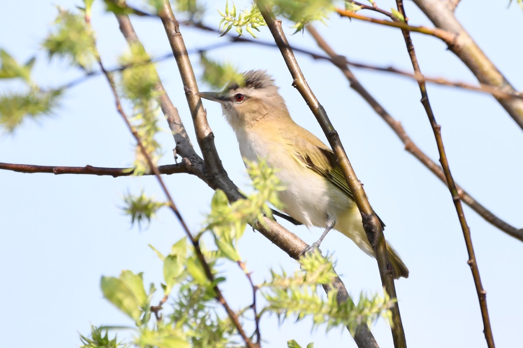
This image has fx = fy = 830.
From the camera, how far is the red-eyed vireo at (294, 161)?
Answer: 0.388 metres or so.
